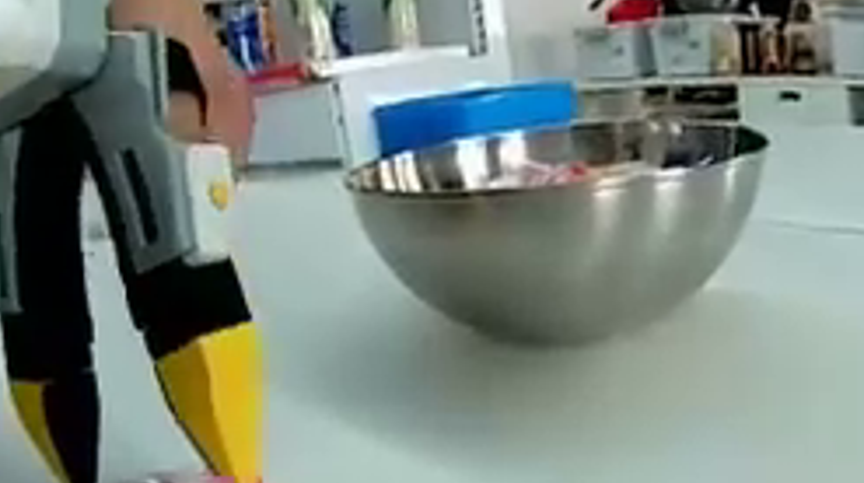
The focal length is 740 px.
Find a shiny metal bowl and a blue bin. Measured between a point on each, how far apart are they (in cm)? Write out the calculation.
Shiny metal bowl: at (522, 257), depth ≈ 27.6 cm
Blue bin: at (438, 117), depth ≈ 101.3 cm
Difference in the image plane ≈ 26.6 cm
Depth difference = 101.3 - 27.6 = 73.7 cm
Straight-line distance = √(difference in the image plane² + depth difference²) = √(26.6² + 73.7²) = 78.4 cm
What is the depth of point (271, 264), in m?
0.589
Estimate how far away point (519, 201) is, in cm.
26.2
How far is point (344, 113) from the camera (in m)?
1.061
